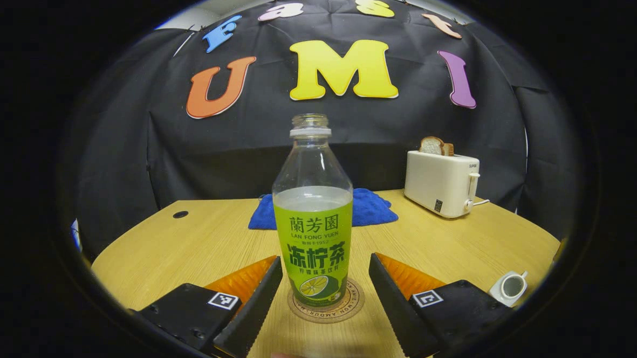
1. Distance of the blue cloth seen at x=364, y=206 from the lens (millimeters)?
About 378 mm.
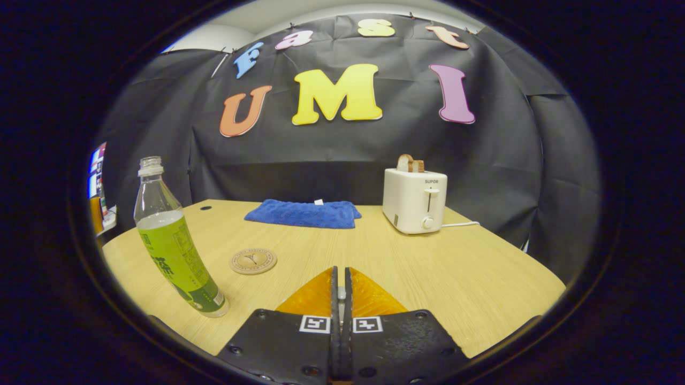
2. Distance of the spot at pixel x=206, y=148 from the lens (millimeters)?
About 755 mm.
